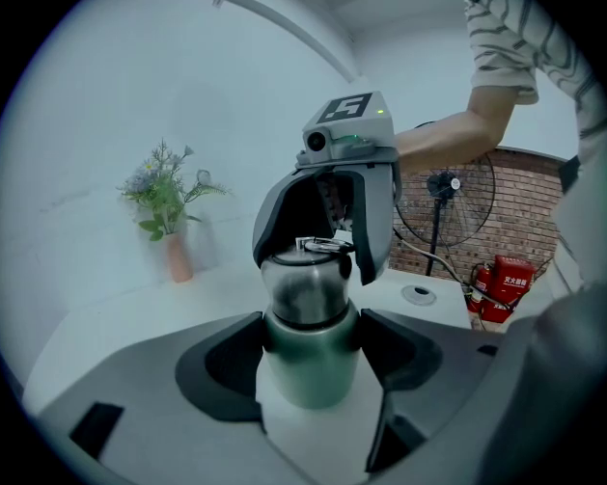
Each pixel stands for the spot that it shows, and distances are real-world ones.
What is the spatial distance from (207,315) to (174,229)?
242mm

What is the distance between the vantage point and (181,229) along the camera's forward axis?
13.02 inches

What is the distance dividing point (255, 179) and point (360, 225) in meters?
0.516

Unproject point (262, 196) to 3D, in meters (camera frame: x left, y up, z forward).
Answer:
(0.153, 0.175, 0.526)

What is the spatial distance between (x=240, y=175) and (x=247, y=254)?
0.275 m

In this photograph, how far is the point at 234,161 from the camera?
42.8 cm

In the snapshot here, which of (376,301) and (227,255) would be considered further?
(227,255)

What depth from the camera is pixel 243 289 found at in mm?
306

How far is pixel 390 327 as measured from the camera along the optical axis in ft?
0.232

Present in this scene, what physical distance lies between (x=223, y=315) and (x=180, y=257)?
229 millimetres

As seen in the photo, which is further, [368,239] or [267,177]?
[267,177]

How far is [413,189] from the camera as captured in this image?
999 millimetres

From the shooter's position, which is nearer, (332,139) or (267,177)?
(332,139)

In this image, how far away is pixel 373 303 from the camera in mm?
227

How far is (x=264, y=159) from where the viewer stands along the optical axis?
507 millimetres

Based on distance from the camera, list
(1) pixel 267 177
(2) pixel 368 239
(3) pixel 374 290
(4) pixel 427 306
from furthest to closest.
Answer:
1. (1) pixel 267 177
2. (3) pixel 374 290
3. (4) pixel 427 306
4. (2) pixel 368 239

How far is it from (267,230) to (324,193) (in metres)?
0.077

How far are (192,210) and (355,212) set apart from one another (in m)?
0.457

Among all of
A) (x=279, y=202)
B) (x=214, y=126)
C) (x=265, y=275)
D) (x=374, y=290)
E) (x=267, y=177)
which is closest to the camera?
(x=265, y=275)

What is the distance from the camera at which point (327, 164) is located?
0.422 feet

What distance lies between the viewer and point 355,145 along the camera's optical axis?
0.111 meters

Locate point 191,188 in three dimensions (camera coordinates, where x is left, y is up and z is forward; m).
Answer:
(0.322, 0.155, 0.347)

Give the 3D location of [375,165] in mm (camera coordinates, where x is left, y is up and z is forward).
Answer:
(-59, 63, 103)
